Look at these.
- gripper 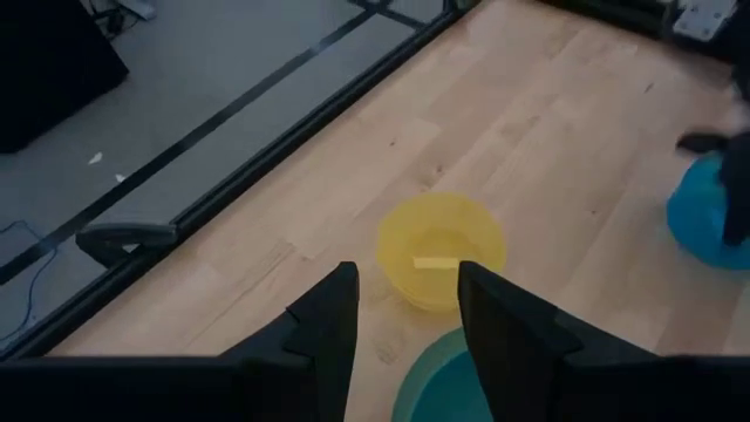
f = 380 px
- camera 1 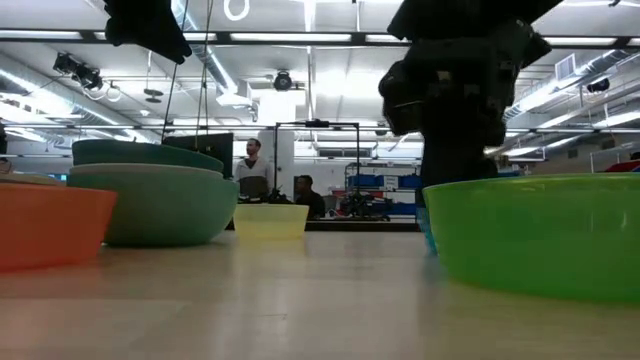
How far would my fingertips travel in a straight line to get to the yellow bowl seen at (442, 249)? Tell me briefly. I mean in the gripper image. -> Straight-line range from the fingertips to the yellow bowl seen at (442, 249): 297 millimetres.
